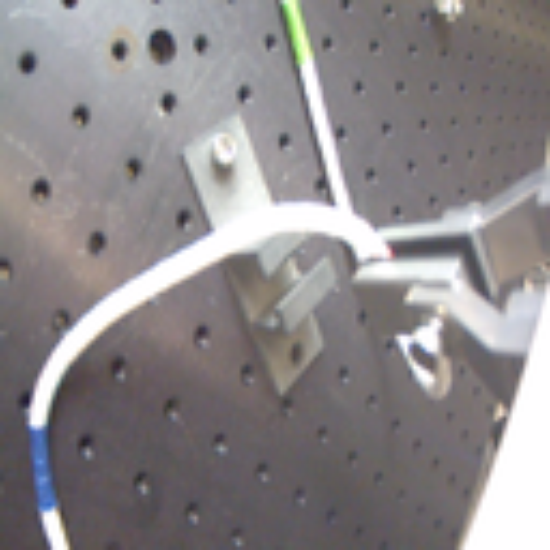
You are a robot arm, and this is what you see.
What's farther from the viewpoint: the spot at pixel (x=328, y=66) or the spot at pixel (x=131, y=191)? The spot at pixel (x=328, y=66).
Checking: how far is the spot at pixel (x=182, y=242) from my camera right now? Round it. 17 centimetres.
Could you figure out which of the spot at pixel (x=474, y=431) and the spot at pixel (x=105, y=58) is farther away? The spot at pixel (x=474, y=431).
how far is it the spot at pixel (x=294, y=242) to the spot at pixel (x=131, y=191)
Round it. 6 centimetres.
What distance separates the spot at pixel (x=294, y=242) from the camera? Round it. 16 centimetres.
